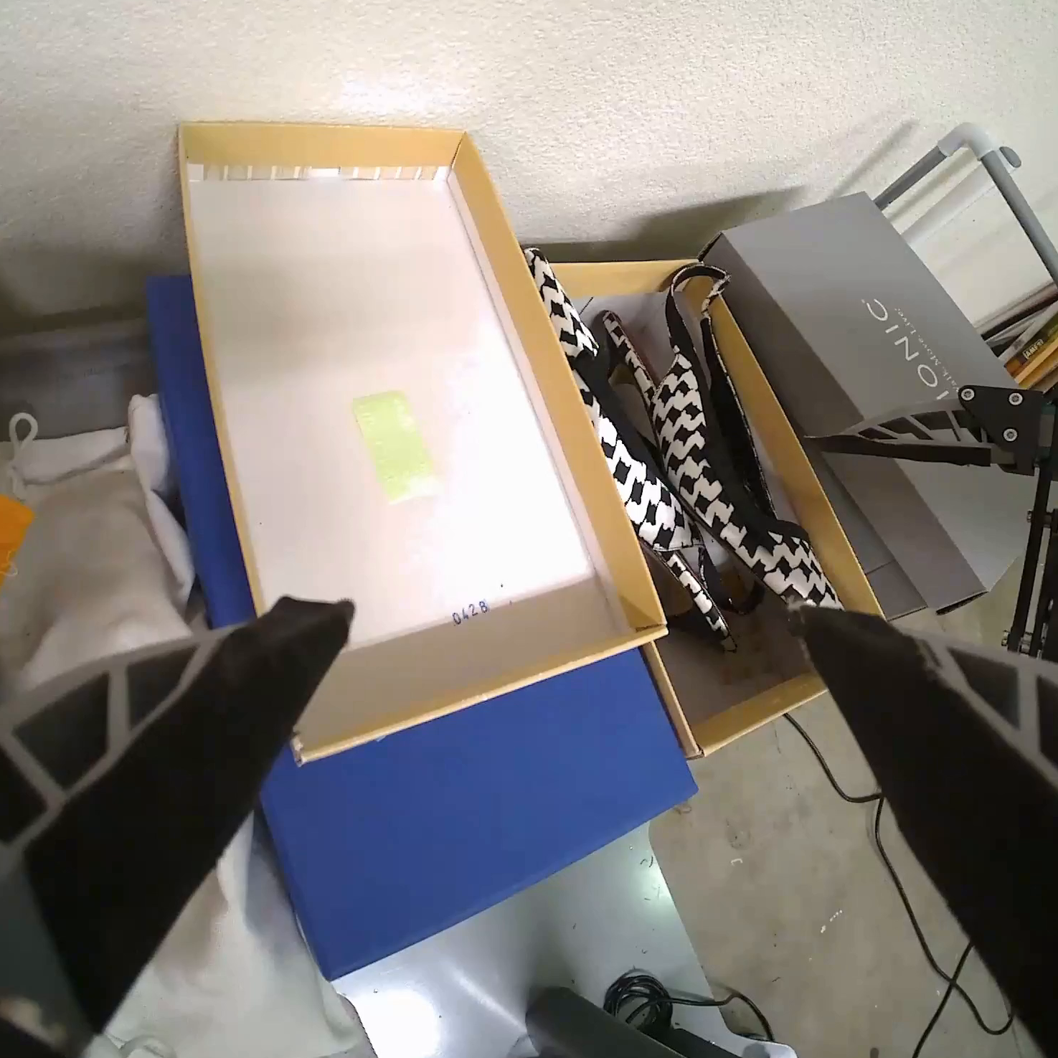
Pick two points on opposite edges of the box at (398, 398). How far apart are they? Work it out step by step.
Actual span ≈ 15.6 cm
Edges: (222, 449), (561, 353)
Apparent span = √((561 − 222)² + (449 − 353)²) = 352 px
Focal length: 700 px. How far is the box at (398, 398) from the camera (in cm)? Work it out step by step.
Depth = focal length × actual span / apparent span = 700 × 15.6 / 352 = 31.0 cm
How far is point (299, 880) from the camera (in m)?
0.224
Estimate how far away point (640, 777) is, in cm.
28.9
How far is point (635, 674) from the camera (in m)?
0.309
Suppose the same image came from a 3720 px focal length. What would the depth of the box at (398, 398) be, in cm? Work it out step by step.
Depth = focal length × actual span / apparent span = 3720 × 15.6 / 352 = 164.9 cm
